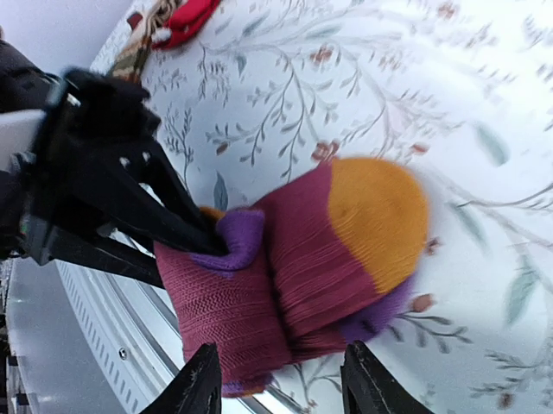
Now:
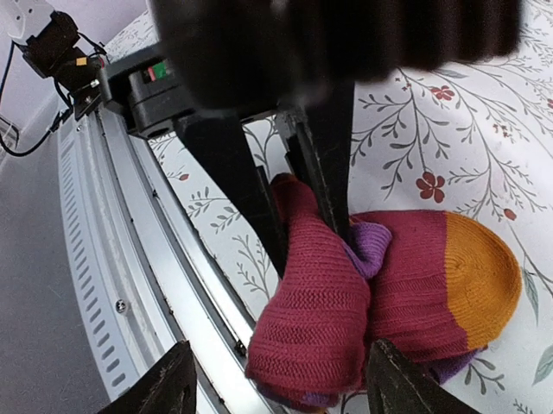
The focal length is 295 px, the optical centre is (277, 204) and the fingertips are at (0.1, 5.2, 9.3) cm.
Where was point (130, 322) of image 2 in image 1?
[134, 364]
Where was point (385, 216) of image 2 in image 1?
[272, 196]
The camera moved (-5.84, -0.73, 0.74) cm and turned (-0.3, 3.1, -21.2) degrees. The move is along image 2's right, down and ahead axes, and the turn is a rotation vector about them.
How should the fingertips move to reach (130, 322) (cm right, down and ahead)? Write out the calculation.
Same point in image 1: (134, 364)
Lens distortion: too large to triangulate
Estimated depth ≈ 17.4 cm
Right of the camera ≈ -10.1 cm
Down from the camera ≈ 8.0 cm
From the fingertips = (right, down, depth) - fingertips = (-10.1, 8.0, 17.4) - (0.1, 5.2, 9.3) = (-10.2, 2.8, 8.1) cm
If I closed now, would that point be between the fingertips? no
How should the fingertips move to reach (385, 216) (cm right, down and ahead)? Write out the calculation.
Same point in image 1: (272, 196)
Lens distortion: small
Corrected for the turn = (272, 196) rotated by (0.3, -3.1, 21.2) degrees = (260, 190)
Disparity in x = 260 - 385 = -125 px
Pixels from centre = 260 - 277 = -17 px
Depth = (focal length × move right - pixels from centre × move ahead) / disparity = (295 × (-5.84) - (-17) × 0.74) / (-125) = (-1722.8 - (-12.58)) / (-125) = -1710.22 / (-125) = 13.7 cm
Right of the camera ≈ 5.2 cm
Down from the camera ≈ 0.5 cm
From the fingertips = (right, down, depth) - fingertips = (5.2, 0.5, 13.7) - (0.1, 5.2, 9.3) = (5.1, -4.7, 4.4) cm
If I closed now, would that point be between the fingertips? no
